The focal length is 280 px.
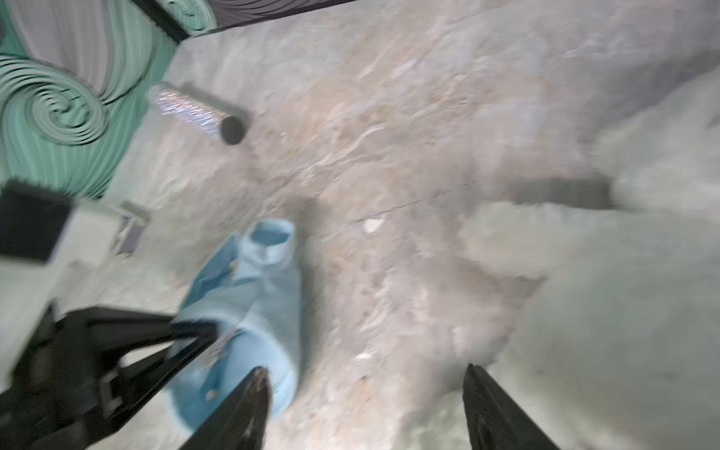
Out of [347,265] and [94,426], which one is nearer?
[94,426]

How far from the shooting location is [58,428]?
0.453ft

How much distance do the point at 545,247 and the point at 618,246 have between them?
0.103ft

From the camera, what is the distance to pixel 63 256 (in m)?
0.143

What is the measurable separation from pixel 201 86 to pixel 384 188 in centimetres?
43.5

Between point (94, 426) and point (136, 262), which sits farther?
point (136, 262)

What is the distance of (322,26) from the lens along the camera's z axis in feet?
1.362

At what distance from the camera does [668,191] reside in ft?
0.441

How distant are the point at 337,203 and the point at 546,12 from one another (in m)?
0.274

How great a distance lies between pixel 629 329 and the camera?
0.399 ft

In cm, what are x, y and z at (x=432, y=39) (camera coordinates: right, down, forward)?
(8.4, -20.2, 32.0)

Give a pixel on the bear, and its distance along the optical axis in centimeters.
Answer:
(642, 300), 12.3 centimeters

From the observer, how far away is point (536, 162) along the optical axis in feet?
0.760

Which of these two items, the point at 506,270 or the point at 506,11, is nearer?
the point at 506,270

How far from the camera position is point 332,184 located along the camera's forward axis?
31.3 cm

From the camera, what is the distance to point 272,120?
0.392 meters

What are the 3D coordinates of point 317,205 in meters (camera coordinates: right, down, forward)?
(-0.047, -0.021, 0.312)

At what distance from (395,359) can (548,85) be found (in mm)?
263
